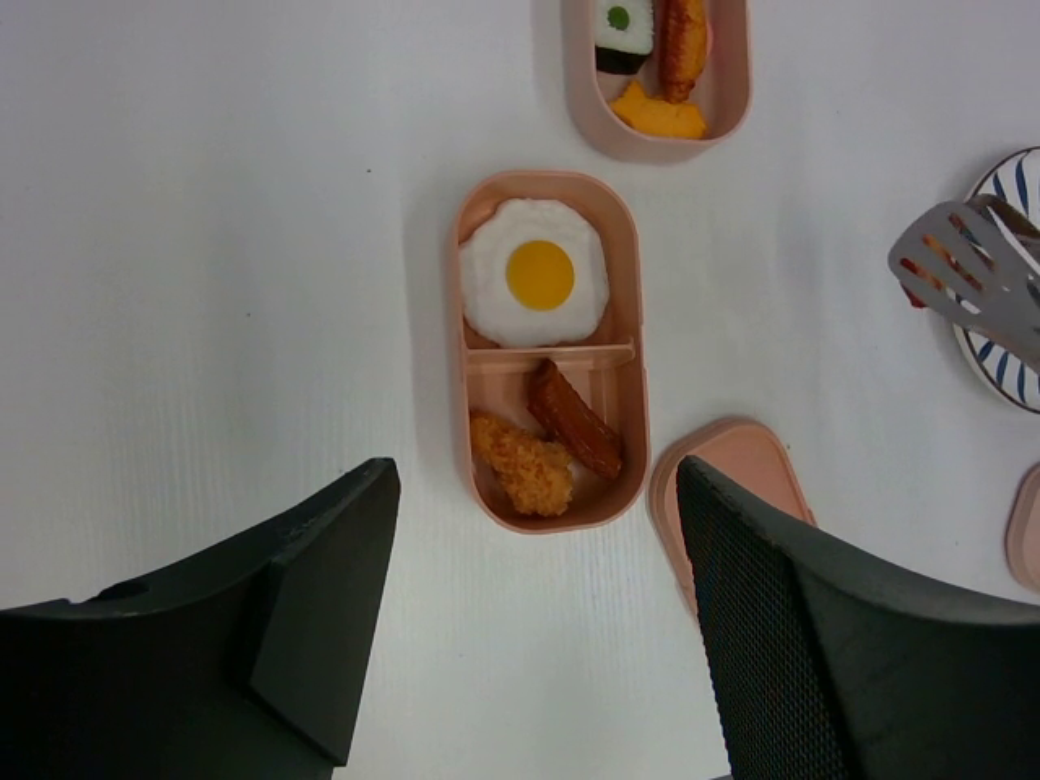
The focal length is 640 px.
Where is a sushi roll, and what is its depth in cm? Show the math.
Position in the image: (611, 31)
Edge pixels: (595, 37), (654, 37)
Size in the image = 654 - 595 = 59 px
True size ~ 3.5 cm
Distance from the camera = focal length * true size / size in the image = 640 * 3.5 / 59 = 38.0 cm
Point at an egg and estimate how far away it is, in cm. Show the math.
Position in the image: (537, 291)
Edge pixels: (534, 200), (534, 346)
Size in the image = 346 - 200 = 146 px
True size ~ 8.3 cm
Distance from the camera = focal length * true size / size in the image = 640 * 8.3 / 146 = 36.4 cm
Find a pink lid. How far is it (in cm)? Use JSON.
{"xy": [745, 450], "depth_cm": 40.4}
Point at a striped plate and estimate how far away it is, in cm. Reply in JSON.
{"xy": [1013, 179], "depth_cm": 47.3}
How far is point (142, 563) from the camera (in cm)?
31.0
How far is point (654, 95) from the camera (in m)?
0.383
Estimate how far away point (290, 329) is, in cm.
33.1
